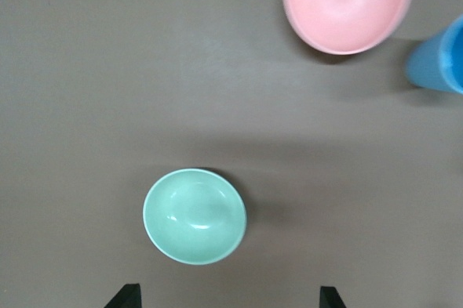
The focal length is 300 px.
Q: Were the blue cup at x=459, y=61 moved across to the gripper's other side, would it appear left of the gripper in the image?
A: yes
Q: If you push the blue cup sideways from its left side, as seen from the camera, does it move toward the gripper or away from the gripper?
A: away from the gripper
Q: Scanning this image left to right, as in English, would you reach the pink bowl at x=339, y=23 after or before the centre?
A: after
